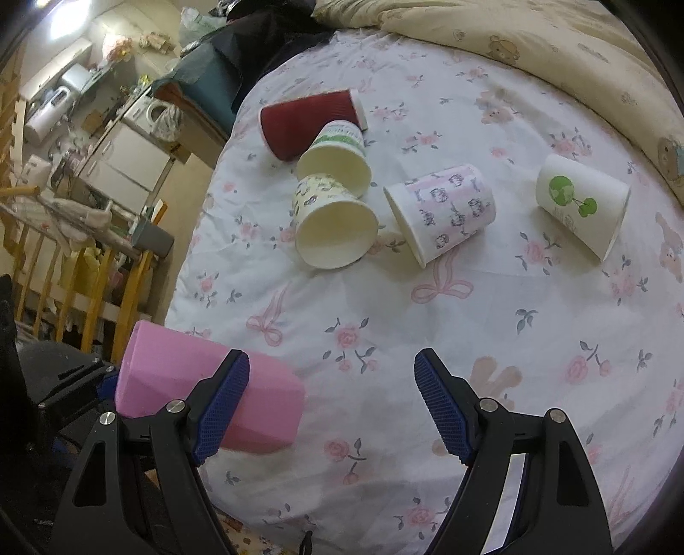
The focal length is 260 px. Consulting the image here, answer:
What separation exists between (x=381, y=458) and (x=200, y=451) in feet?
0.515

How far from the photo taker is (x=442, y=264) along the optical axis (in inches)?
7.96

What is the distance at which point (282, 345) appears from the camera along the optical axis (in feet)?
0.781

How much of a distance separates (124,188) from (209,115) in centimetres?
213.4

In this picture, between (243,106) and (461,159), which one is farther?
(243,106)

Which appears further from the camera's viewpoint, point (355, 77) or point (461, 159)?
point (355, 77)

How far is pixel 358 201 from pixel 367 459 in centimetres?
20.0

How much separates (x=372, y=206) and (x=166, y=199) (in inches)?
87.10

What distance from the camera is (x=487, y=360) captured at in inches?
6.33

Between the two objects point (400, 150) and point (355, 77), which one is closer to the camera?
point (400, 150)

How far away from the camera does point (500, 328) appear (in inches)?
6.48

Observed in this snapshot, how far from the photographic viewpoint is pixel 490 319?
0.561 feet

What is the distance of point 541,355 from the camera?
141 millimetres

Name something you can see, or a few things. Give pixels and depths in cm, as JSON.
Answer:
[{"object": "floral sheet", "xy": [470, 320], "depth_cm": 17.8}]

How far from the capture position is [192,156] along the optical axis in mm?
1883

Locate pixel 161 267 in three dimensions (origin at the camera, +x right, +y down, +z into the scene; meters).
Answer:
(-1.066, -0.100, 1.405)

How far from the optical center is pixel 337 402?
199 mm

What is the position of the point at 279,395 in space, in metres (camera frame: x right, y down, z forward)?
(-0.028, 0.061, 0.131)
